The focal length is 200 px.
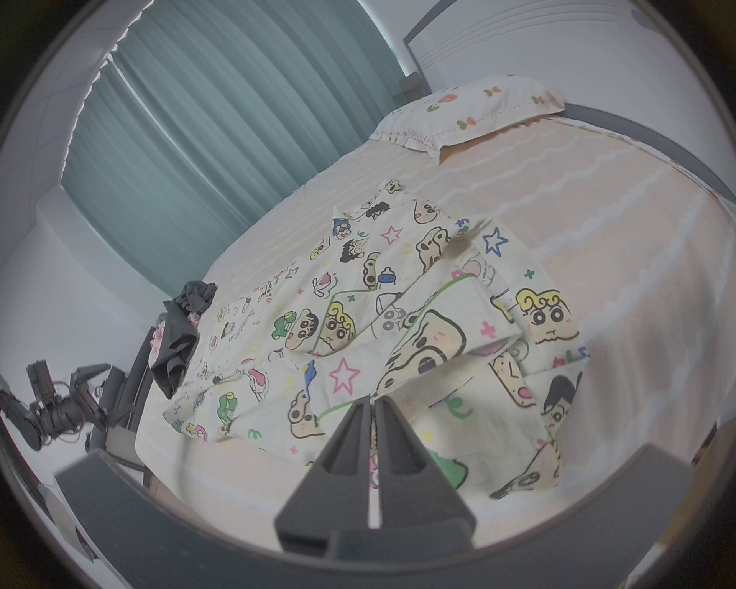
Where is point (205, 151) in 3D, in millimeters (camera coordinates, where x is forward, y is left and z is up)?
(1034, 1231, 1092)

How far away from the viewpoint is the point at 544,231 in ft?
0.481

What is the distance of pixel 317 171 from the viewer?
1.342 m

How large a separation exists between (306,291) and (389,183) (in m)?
0.244

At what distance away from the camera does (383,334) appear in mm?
181

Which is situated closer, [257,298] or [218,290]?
[257,298]

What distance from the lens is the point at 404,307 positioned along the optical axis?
19.0cm

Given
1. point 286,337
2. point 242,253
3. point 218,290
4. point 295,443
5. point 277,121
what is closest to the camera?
point 295,443

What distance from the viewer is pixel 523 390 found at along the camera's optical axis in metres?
0.086

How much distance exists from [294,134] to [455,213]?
1506 mm

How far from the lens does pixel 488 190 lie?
0.223 meters

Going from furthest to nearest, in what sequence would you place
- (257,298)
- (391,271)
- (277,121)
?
1. (277,121)
2. (257,298)
3. (391,271)

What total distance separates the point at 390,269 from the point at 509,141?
0.373 m

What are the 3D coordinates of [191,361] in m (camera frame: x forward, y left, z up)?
(0.424, 0.489, -0.184)

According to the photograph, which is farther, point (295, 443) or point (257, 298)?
point (257, 298)

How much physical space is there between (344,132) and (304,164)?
0.381 metres

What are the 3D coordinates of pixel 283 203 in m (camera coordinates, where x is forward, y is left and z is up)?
(1.044, 0.485, 0.533)

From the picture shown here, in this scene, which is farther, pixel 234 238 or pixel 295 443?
pixel 234 238

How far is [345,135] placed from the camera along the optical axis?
1.189m

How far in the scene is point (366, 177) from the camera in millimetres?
500

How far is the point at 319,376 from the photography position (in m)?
0.148

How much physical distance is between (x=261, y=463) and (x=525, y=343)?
262 mm

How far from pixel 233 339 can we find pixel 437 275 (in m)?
0.389
